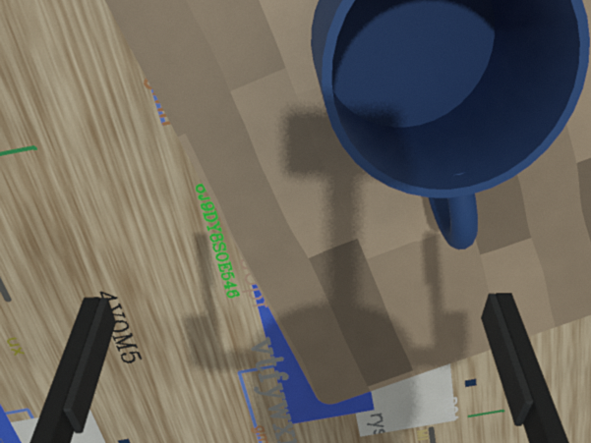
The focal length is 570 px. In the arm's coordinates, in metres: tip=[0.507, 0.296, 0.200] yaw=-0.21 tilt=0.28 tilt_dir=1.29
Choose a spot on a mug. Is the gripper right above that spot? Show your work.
Mug: pixel (449, 89)
Where the gripper would land: (293, 159)
Error right in the picture ≈ 0.070 m
Error up in the picture ≈ 0.033 m
Picture right, in the arm's axes = (cos(yaw), sin(yaw)) = (cos(-0.21), sin(-0.21)) = (0.978, -0.208)
Picture up, in the arm's axes = (-sin(yaw), cos(yaw)) = (0.208, 0.978)
Move = error right × picture right + error up × picture up = 0.070 × (0.978, -0.208) + 0.033 × (0.208, 0.978) = (0.075, 0.018) m
New position = tip + move = (0.507, 0.296) + (0.075, 0.018) = (0.582, 0.314) m
Length of the move = √(0.075² + 0.018²) = 0.077 m
Lined up (within 0.02 m)? 0.077 ≥ 0.02, so no
